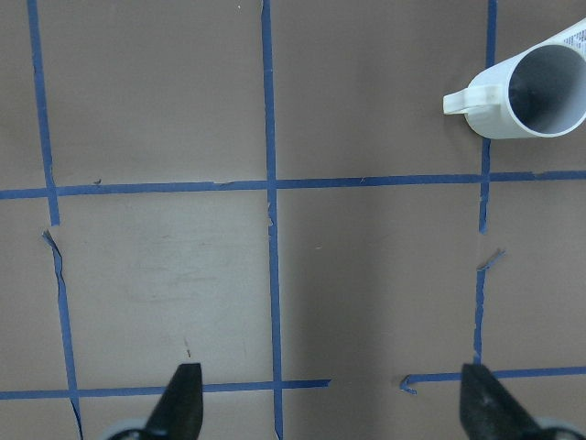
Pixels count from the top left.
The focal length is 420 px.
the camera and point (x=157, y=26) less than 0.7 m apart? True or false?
True.
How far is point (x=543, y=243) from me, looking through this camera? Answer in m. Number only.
0.493
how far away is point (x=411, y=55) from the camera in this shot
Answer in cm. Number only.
45.7
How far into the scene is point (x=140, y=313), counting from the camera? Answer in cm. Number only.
49.0
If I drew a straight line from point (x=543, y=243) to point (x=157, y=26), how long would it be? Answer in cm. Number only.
49.4
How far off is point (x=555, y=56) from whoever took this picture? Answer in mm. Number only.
386
